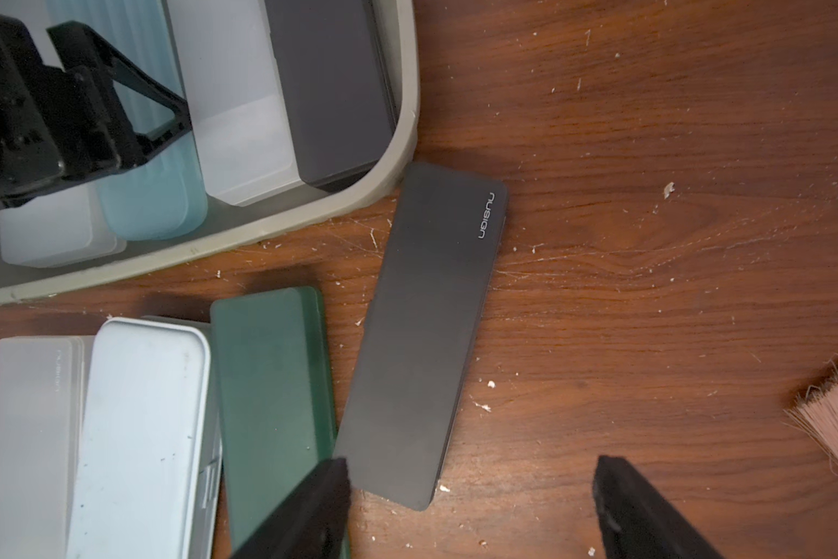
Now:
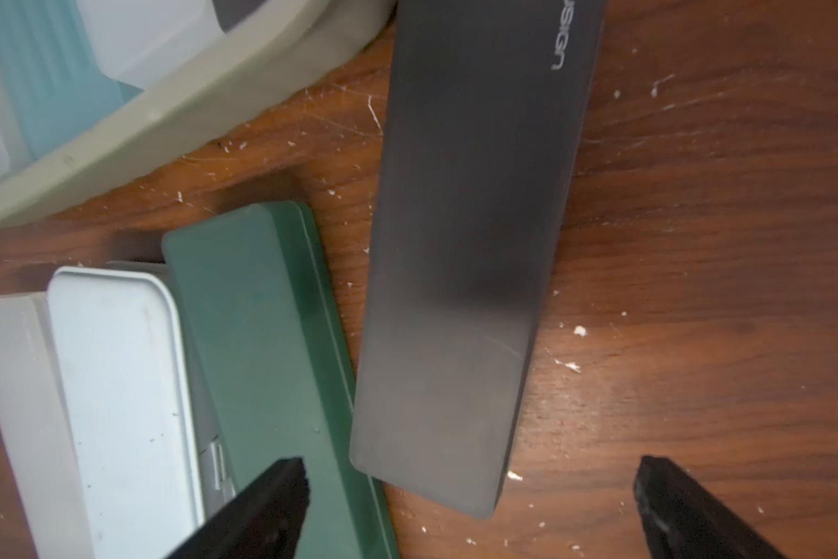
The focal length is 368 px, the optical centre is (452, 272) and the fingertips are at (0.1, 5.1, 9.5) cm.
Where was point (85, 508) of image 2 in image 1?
[68, 528]
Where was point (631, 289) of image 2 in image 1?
[521, 359]
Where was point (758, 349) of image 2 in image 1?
[589, 398]
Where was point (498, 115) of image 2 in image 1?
[449, 257]
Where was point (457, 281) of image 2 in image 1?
[419, 349]
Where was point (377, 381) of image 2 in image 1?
[360, 414]
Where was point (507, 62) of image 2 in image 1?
[456, 231]
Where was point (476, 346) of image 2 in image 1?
[426, 390]
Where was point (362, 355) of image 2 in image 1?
[350, 395]
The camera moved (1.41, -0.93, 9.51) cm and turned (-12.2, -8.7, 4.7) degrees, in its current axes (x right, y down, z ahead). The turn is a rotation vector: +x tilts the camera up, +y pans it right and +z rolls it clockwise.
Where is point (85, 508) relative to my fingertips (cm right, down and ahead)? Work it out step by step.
In image 1: (68, 528)
Lens distortion: small
With the camera's turn undone = (68, 528) rotated by (12.2, 8.7, -4.7) degrees = (215, 425)
Parallax in x = 215 - 85 = 130 px
Pixels from centre = 215 - 452 = -237 px
Depth = (focal length * move right - pixels from centre * move ahead) / parallax = (368 * 1.41 - (-237) * 9.51) / 130 = (518.88 - (-2253.87)) / 130 = 2772.75 / 130 = 21.3 cm
Right of the camera ≈ -21.4 cm
Down from the camera ≈ 12.8 cm
Offset = (right, down, depth) - fingertips = (-21.4, 12.8, 21.3) - (0.1, 5.1, 9.5) = (-21.5, 7.7, 11.8) cm
Would the fingertips close on that exact spot? no
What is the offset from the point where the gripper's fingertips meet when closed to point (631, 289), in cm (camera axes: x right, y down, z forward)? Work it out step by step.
In image 1: (521, 359)
Lens distortion: small
With the camera's turn undone = (521, 359) rotated by (12.2, 8.7, -4.7) degrees = (582, 273)
Parallax in x = 582 - 631 = -49 px
Pixels from centre = 582 - 452 = 130 px
Depth = (focal length * move right - pixels from centre * move ahead) / parallax = (368 * 1.41 - 130 * 9.51) / (-49) = (518.88 - 1236.3) / (-49) = -717.42 / (-49) = 14.6 cm
Right of the camera = (x - centre x) * depth / focal length = (631 - 452) * 14.6 / 368 = 7.1 cm
Down from the camera = (y - centre y) * depth / focal length = (289 - 272) * 14.6 / 368 = 0.7 cm
Offset = (right, down, depth) - fingertips = (7.1, 0.7, 14.6) - (0.1, 5.1, 9.5) = (7.0, -4.4, 5.1) cm
Would the fingertips close on that exact spot? no
